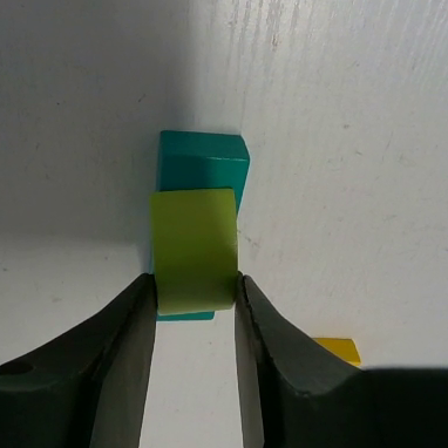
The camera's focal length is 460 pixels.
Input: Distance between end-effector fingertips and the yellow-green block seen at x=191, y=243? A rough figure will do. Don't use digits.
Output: Two centimetres
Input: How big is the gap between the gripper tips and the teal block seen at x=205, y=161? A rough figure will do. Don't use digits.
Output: Four centimetres
